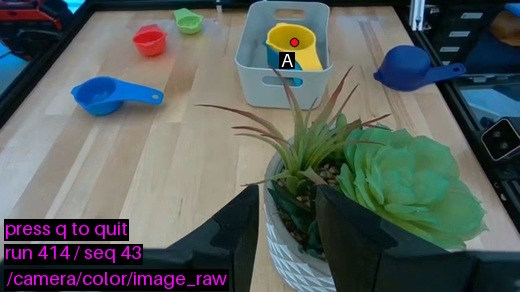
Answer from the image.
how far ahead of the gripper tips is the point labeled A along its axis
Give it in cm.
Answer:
38.5 cm
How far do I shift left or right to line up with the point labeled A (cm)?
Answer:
right: 4.3 cm
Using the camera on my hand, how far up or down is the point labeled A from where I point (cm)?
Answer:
up: 7.3 cm
